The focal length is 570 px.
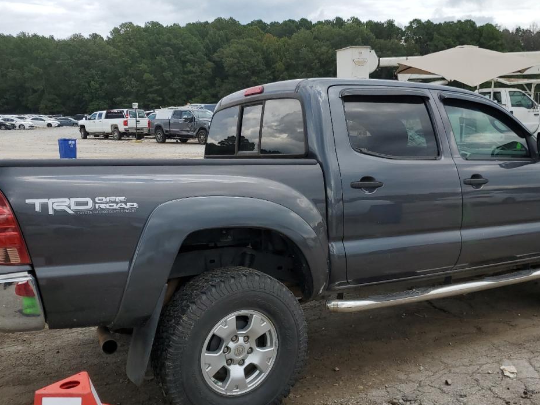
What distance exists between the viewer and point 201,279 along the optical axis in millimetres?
3164

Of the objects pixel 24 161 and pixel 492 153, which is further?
pixel 492 153

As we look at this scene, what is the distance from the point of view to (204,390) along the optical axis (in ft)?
9.90

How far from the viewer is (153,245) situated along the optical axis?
2927 millimetres

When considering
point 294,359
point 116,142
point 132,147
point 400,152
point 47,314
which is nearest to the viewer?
point 47,314

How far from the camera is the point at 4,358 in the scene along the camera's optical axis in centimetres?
422

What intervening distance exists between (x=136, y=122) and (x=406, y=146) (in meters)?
31.6

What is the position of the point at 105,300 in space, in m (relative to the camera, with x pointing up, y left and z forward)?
(-0.49, 0.81, 2.86)

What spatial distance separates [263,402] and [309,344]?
4.05ft

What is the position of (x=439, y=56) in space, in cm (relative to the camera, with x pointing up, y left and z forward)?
(368, -428, 1442)

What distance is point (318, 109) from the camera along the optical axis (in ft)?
12.1

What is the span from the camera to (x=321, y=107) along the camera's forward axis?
12.1ft

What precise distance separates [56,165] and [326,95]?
1749 mm

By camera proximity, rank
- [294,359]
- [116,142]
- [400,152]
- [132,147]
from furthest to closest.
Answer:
[116,142], [132,147], [400,152], [294,359]

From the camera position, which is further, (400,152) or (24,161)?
(400,152)

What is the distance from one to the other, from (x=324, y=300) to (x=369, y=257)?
5.57 ft

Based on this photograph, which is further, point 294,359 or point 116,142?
point 116,142

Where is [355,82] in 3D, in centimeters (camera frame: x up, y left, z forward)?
(81, -58, 389)

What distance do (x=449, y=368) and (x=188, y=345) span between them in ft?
6.24

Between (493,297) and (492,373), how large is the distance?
185 centimetres

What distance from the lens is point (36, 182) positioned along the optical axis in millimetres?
2728

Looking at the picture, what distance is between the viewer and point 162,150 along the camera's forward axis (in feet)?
79.4

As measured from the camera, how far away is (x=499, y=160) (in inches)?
169
